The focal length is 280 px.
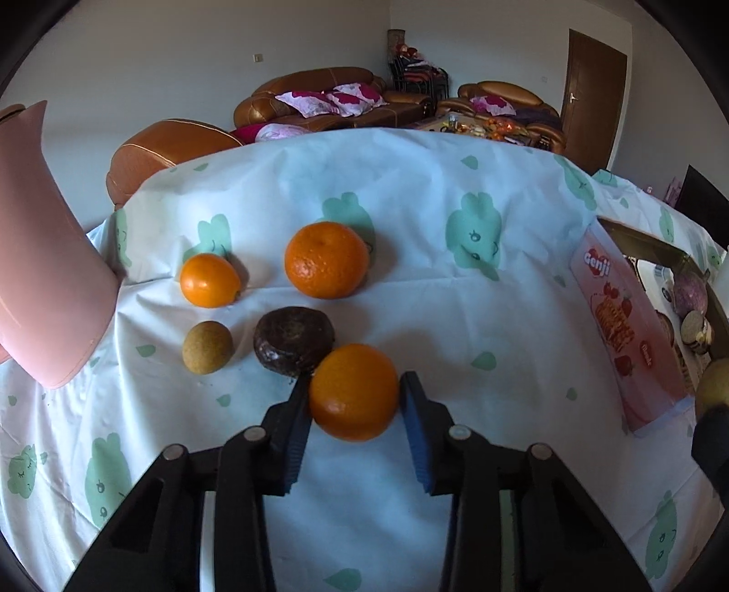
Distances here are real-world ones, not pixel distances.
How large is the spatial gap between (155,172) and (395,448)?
45.98 inches

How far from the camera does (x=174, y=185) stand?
17.3 cm

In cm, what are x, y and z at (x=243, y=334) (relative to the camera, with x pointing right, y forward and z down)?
(-6.4, 15.1, 1.3)

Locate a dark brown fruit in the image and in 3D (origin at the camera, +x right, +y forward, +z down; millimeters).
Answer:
(294,339), at (-27, 121, 13)

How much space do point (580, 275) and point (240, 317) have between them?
0.793 ft

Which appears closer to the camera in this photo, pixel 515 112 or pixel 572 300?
pixel 572 300

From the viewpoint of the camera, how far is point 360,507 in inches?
3.61

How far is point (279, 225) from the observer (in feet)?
0.578

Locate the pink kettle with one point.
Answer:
[41,273]

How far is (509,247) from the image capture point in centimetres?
17.7

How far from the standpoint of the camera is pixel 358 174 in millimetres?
175

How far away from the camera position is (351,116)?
1.909 m

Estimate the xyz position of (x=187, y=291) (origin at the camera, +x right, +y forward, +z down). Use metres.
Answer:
(-0.104, 0.150, -0.013)

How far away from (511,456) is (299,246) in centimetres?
13.6

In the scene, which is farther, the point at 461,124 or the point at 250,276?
the point at 461,124

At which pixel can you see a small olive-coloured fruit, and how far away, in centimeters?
(207,346), 12.4 centimeters

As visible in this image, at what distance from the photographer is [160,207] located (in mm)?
170

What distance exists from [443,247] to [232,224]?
14.5 centimetres

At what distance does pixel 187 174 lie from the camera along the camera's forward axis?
0.590 ft

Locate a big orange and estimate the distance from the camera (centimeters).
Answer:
[326,259], 14.4 centimeters

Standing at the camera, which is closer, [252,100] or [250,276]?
[250,276]
